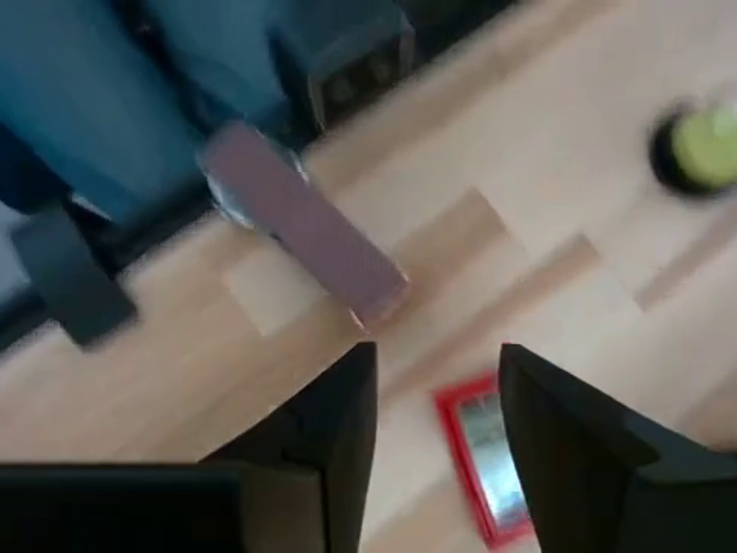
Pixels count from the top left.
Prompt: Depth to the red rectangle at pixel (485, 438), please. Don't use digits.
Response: nineteen centimetres

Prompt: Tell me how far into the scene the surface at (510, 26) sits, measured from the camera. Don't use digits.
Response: twenty-two centimetres

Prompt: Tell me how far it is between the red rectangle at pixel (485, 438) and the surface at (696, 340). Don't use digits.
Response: ten centimetres

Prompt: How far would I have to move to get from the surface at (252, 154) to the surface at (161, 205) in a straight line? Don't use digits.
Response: five centimetres

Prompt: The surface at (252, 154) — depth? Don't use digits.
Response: nineteen centimetres

